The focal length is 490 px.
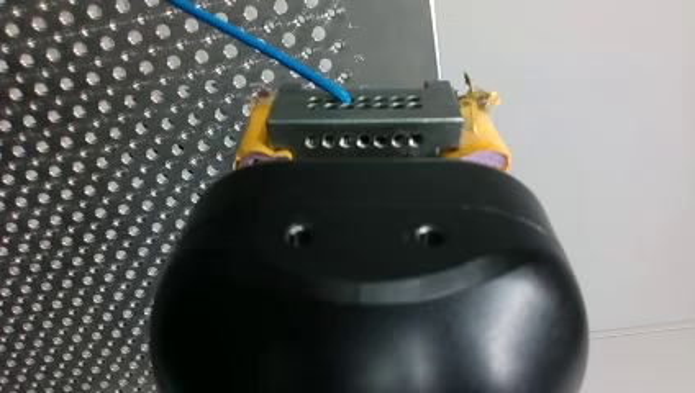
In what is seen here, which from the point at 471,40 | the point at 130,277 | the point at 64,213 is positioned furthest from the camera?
the point at 130,277

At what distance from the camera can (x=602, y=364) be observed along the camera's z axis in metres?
0.449

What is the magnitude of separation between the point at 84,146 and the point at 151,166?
0.164ft

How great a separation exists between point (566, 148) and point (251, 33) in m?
0.236

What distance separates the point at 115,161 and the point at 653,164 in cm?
40.0

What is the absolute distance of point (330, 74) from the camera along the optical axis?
33.4cm

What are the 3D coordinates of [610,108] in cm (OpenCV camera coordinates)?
(18.4, -6.5, 34.5)

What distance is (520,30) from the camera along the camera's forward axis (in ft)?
1.054

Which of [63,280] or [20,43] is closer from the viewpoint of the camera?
[20,43]

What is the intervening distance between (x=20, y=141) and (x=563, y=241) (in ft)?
1.396

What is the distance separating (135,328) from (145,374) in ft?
0.190

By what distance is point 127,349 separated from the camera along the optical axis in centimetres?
46.8

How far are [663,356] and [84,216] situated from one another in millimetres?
513

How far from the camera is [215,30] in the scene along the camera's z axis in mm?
324

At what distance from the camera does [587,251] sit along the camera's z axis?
0.399 metres

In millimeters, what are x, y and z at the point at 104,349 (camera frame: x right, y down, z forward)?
(-230, 140, 467)

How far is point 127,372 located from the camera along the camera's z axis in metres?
0.480

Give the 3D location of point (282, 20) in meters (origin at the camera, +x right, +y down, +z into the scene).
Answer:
(-0.041, -0.117, 0.319)

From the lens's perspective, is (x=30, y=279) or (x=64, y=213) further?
(x=30, y=279)

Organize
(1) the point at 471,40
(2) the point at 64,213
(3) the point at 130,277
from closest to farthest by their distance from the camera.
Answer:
1. (1) the point at 471,40
2. (2) the point at 64,213
3. (3) the point at 130,277

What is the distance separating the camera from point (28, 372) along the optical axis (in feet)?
1.595

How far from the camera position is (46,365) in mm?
482
